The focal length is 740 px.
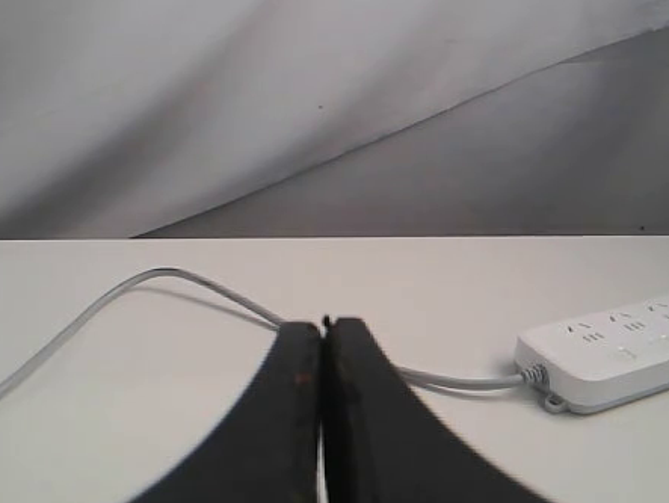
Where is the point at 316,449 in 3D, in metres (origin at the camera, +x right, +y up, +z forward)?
(-0.002, -0.021, 0.082)

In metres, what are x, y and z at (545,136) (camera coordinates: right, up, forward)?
(0.293, 0.160, 1.034)

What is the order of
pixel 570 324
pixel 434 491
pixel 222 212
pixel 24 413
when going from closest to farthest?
pixel 434 491, pixel 24 413, pixel 570 324, pixel 222 212

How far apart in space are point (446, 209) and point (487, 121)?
13.3 cm

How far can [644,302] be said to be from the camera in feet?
1.960

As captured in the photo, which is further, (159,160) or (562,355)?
(159,160)

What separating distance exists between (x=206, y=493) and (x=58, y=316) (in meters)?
0.543

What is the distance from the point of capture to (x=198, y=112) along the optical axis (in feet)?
2.955

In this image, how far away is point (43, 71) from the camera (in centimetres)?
83.1

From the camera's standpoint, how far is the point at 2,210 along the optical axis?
2.913ft

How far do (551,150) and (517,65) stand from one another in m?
0.137

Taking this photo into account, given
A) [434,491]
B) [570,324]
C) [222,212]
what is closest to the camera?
[434,491]

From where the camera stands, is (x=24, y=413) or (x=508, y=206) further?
(x=508, y=206)

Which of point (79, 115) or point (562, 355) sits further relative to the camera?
point (79, 115)

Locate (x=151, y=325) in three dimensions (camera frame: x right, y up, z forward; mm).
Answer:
(-139, -56, 568)

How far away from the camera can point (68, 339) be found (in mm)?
547

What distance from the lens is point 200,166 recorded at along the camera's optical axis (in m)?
0.931

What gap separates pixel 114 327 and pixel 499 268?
13.60 inches

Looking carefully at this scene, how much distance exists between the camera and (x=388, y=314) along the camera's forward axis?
0.600m

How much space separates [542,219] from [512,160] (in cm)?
10.8

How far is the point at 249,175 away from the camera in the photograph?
3.129 feet

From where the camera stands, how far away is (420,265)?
0.690 m

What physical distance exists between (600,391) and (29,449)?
35.4 cm
